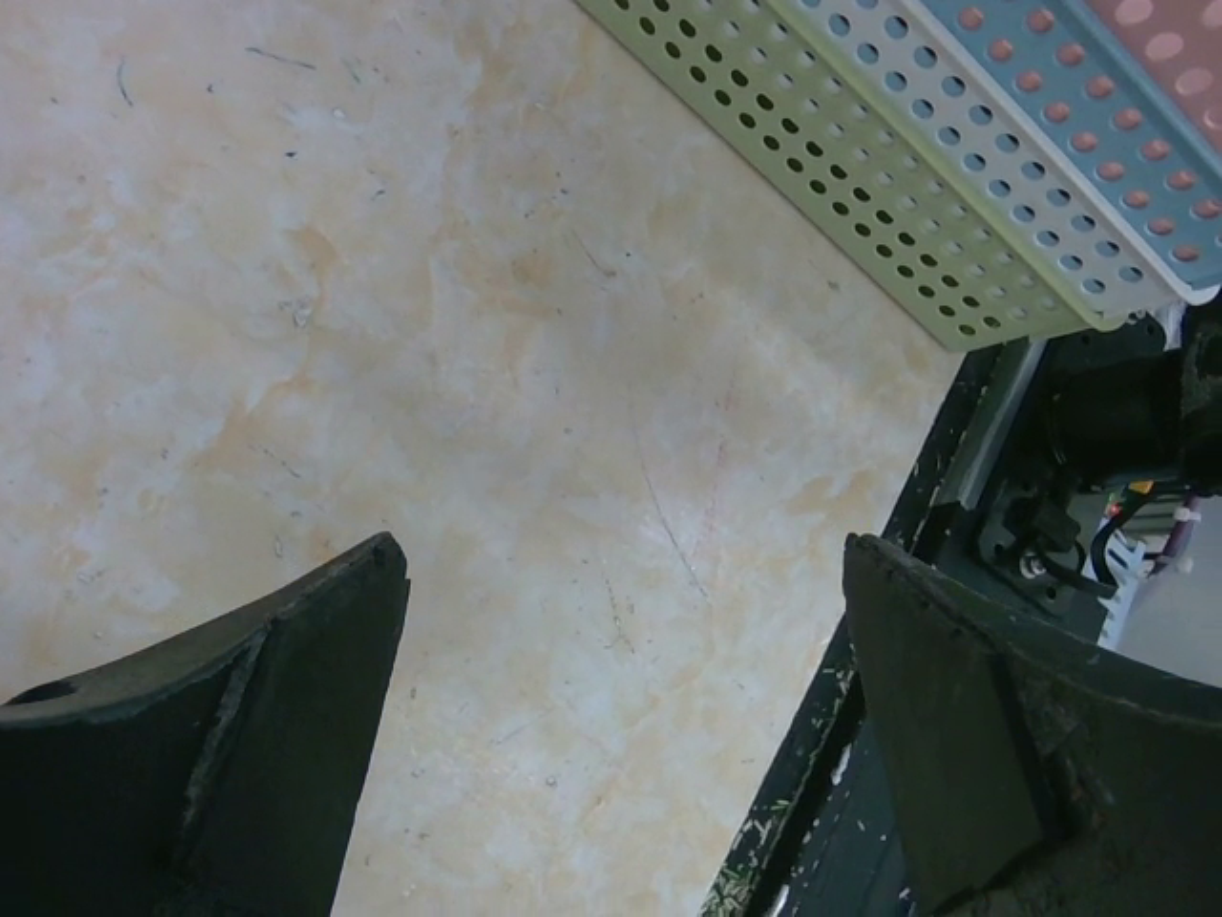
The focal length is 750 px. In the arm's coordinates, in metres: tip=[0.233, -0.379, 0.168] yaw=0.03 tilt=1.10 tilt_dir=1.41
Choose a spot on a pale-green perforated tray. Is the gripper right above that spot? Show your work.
Pale-green perforated tray: at (728, 56)
Where the gripper would land: (500, 580)
Offset right in the image ≈ 0.078 m
Offset up in the image ≈ 0.212 m
Image right, in the arm's axes = (cos(yaw), sin(yaw)) = (cos(0.03), sin(0.03)) = (1.000, 0.030)
Image up, in the arm's axes = (-sin(yaw), cos(yaw)) = (-0.030, 1.000)
Move = offset right × image right + offset up × image up = 0.078 × (1.000, 0.030) + 0.212 × (-0.030, 1.000) = (0.072, 0.214) m
Target = tip + move = (0.233, -0.379) + (0.072, 0.214) = (0.305, -0.165) m
Length of the move = √(0.072² + 0.214²) = 0.226 m
Lined up (within 0.02 m)? 0.226 ≥ 0.02, so no
